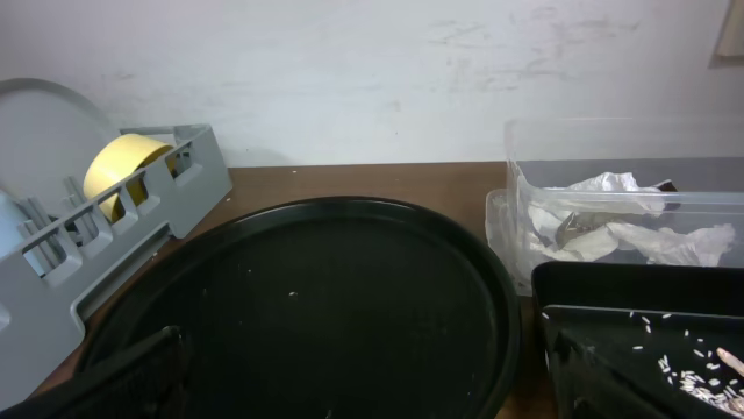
The gripper's remaining advance to be level with the round tray at (340, 300) is 0.211 m.
Measured against the claw, the round tray at (340, 300) lies left.
